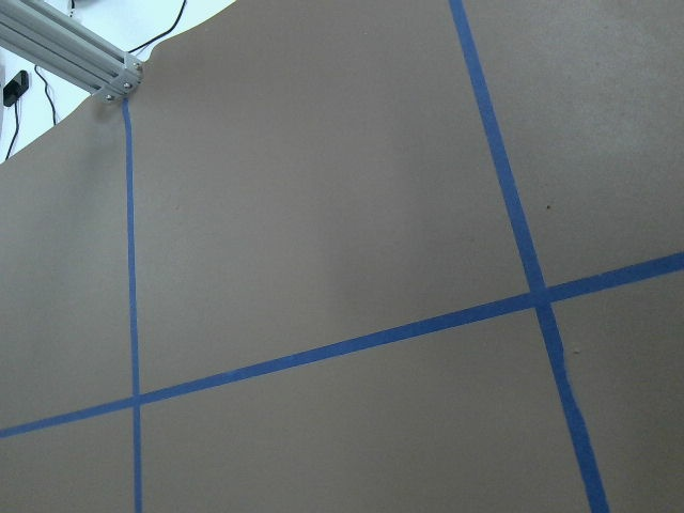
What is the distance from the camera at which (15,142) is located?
3.158 feet

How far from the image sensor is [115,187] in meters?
0.58

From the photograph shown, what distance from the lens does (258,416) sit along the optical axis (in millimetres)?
415

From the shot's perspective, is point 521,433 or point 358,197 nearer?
point 521,433

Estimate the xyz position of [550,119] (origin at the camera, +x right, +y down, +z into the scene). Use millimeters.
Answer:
(145, -94, 343)

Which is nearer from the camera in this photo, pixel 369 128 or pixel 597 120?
pixel 597 120

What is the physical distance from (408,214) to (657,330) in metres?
0.18

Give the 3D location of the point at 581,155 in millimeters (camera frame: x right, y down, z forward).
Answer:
(159, -66, 328)

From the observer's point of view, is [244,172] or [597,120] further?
[244,172]

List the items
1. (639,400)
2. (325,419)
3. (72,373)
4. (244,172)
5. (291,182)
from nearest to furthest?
(639,400)
(325,419)
(291,182)
(244,172)
(72,373)

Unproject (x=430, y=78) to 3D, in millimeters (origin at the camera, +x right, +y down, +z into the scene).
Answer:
(71, -143, 399)

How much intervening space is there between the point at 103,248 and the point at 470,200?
430 mm

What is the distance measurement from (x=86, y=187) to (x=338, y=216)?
0.38 meters

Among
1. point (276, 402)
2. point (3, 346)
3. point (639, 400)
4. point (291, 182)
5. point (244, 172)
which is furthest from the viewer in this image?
point (3, 346)

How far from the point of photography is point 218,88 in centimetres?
52.8

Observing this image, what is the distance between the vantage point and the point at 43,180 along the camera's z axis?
0.67 metres

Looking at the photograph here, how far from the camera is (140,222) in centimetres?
54.7

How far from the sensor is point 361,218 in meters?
0.40

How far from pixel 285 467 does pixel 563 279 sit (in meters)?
0.25

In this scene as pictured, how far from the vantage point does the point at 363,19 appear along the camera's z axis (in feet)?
1.46

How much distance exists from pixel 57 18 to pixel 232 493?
511 millimetres

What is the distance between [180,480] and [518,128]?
410 mm

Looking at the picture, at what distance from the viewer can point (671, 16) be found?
1.040ft
